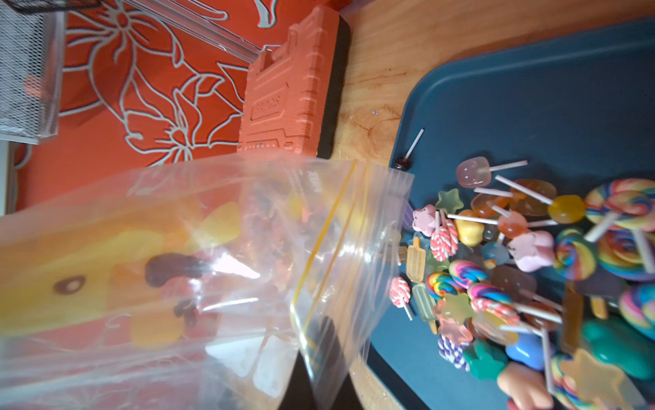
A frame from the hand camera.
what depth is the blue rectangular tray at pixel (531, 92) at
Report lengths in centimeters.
15.7 centimeters
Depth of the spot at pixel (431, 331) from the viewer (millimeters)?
191 millimeters
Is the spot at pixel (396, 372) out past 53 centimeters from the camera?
no
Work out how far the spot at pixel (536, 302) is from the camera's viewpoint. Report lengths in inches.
5.4 inches
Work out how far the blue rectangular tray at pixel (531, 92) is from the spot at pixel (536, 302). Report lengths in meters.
0.128 meters
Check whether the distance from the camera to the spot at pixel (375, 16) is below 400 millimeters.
yes
